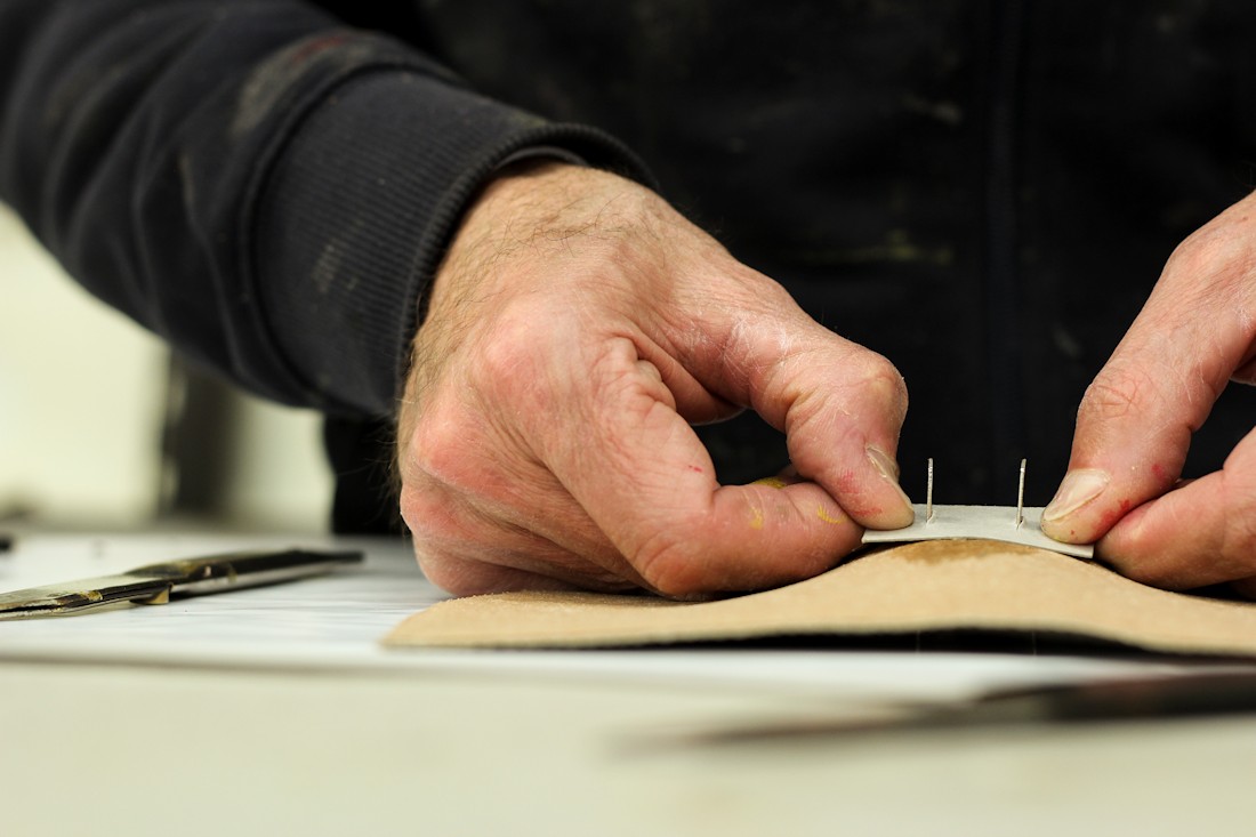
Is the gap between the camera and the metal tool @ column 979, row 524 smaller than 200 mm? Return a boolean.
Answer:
false
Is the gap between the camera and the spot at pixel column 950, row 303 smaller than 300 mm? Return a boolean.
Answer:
false
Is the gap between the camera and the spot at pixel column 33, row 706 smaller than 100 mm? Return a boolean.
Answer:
false
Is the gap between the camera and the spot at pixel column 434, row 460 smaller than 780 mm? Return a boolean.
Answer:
true
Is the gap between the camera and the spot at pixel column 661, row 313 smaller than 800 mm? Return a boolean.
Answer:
true
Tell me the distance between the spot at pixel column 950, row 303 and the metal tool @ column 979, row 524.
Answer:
around 19.5 cm
